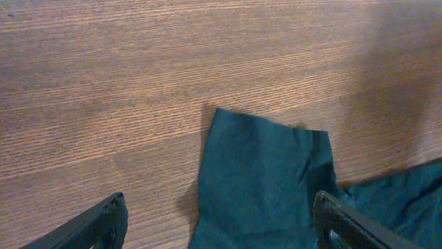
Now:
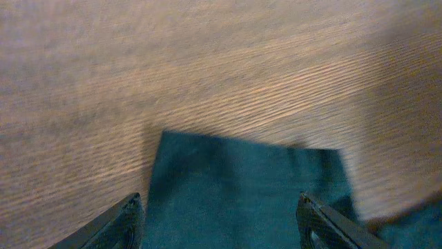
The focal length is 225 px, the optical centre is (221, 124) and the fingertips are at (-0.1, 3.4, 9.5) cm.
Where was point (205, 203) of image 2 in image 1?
[239, 156]
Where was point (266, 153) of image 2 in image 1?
[280, 130]
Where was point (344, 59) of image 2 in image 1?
[336, 72]
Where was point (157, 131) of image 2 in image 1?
[211, 109]
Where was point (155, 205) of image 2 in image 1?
[208, 155]
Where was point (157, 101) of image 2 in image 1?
[211, 89]
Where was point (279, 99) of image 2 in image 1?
[290, 95]
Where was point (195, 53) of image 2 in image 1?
[236, 59]
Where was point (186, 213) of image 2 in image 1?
[227, 161]
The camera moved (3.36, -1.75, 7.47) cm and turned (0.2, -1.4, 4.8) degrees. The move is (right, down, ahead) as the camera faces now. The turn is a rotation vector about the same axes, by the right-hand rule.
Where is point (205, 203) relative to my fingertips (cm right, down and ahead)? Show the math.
In image 1: (239, 156)
Lens distortion: small
With the camera's turn undone = (239, 156) rotated by (-0.2, 1.4, -4.8) degrees = (247, 155)
Parallax in y = 155 − 203 = -48 px
Pixels from centre = 155 − 124 = 31 px
Depth = (focal length × move down − pixels from centre × move ahead) ÷ parallax = (225 × (-1.75) − 31 × 7.47) ÷ (-48) = (-393.75 − 231.57) ÷ (-48) = -625.32 ÷ (-48) = 13.0 cm
Right of the camera = (x − centre x) × depth ÷ focal length = (205 − 221) × 13.0 ÷ 225 = -0.9 cm
Down from the camera = (y − centre y) × depth ÷ focal length = (203 − 124) × 13.0 ÷ 225 = 4.6 cm
From the fingertips = (right, down, depth) − fingertips = (-0.9, 4.6, 13.0) − (-0.1, 3.4, 9.5) = (-0.8, 1.2, 3.5) cm
Would the fingertips close on that exact spot? no
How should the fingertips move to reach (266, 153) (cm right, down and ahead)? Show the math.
In image 1: (280, 130)
Lens distortion: small
With the camera's turn undone = (280, 130) rotated by (-0.2, 1.4, -4.8) degrees = (286, 126)
Parallax in y = 126 − 153 = -27 px
Pixels from centre = 126 − 124 = 2 px
Depth = (focal length × move down − pixels from centre × move ahead) ÷ parallax = (225 × (-1.75) − 2 × 7.47) ÷ (-27) = (-393.75 − 14.94) ÷ (-27) = -408.69 ÷ (-27) = 15.1 cm
Right of the camera = (x − centre x) × depth ÷ focal length = (266 − 221) × 15.1 ÷ 225 = 3.0 cm
Down from the camera = (y − centre y) × depth ÷ focal length = (153 − 124) × 15.1 ÷ 225 = 1.9 cm
From the fingertips = (right, down, depth) − fingertips = (3.0, 1.9, 15.1) − (-0.1, 3.4, 9.5) = (3.1, -1.5, 5.6) cm
Would the fingertips close on that exact spot? no
